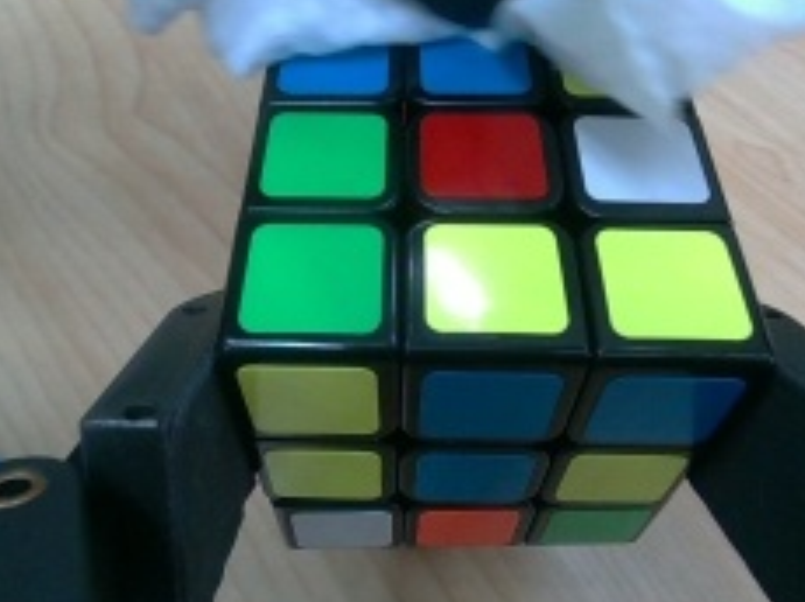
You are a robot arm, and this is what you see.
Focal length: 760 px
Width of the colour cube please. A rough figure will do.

5 centimeters

